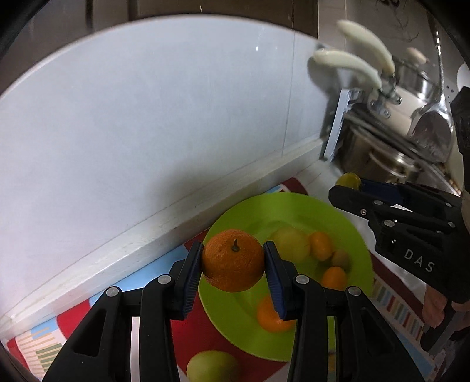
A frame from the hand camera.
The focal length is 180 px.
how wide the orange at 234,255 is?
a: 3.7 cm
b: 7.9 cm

a

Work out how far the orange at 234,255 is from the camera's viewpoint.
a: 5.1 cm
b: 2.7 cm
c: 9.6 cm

c

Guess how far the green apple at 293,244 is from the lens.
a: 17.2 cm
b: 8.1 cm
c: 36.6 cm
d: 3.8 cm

a

